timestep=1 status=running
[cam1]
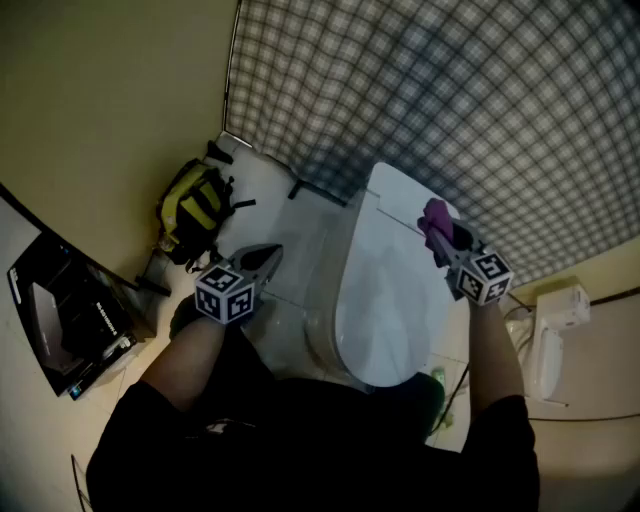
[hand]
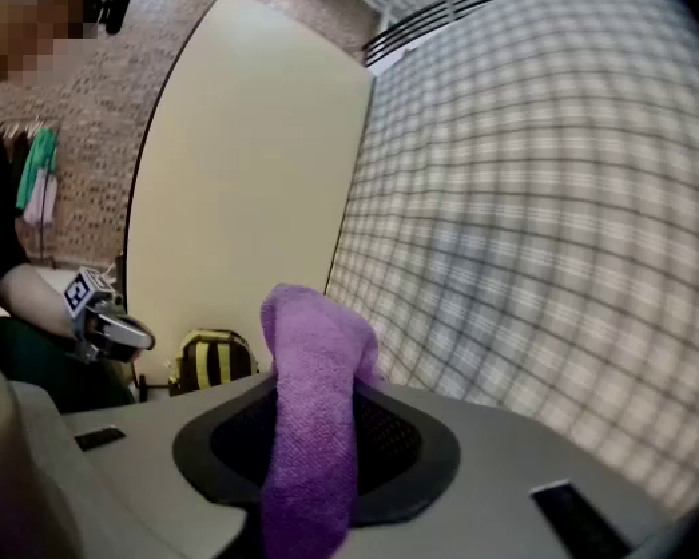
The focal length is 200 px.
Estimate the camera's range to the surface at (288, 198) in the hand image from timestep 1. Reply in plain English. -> The range from the camera to the surface at (288, 198) in the hand image from timestep 1 is 30.6 in.
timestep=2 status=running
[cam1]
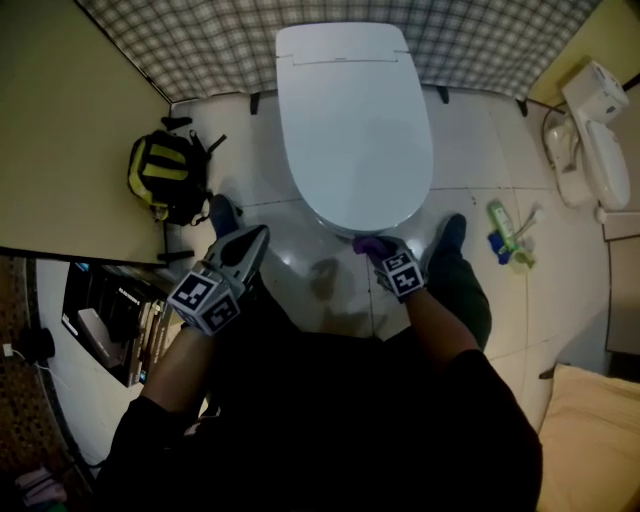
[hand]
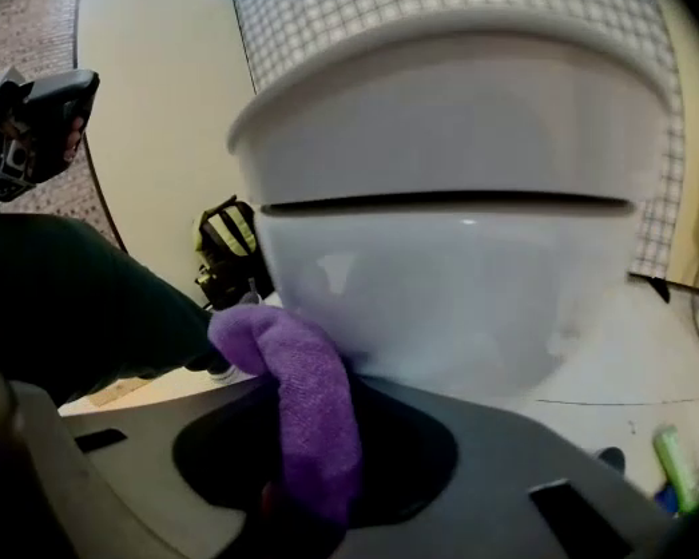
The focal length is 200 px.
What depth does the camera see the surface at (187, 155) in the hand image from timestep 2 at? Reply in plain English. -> The camera's distance to the surface at (187, 155) in the hand image from timestep 2 comes out to 22.3 in.
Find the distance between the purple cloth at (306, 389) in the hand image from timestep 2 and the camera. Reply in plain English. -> Relative to the camera, the purple cloth at (306, 389) in the hand image from timestep 2 sits at a depth of 3.1 in.
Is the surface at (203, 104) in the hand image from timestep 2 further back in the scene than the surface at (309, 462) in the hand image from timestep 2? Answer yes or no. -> Yes
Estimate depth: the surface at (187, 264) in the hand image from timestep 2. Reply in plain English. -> The surface at (187, 264) in the hand image from timestep 2 has a depth from the camera of 25.3 in.
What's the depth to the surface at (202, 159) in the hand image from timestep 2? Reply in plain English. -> The camera sees the surface at (202, 159) in the hand image from timestep 2 at a depth of 24.7 in.
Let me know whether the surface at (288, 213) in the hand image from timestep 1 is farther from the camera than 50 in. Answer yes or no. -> No
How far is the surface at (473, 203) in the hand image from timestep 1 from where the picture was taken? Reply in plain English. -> The range from the camera to the surface at (473, 203) in the hand image from timestep 1 is 18.0 in.
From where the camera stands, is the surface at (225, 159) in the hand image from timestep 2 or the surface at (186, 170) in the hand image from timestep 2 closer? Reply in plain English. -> Of the surface at (225, 159) in the hand image from timestep 2 and the surface at (186, 170) in the hand image from timestep 2, the shallower in depth is the surface at (186, 170) in the hand image from timestep 2.
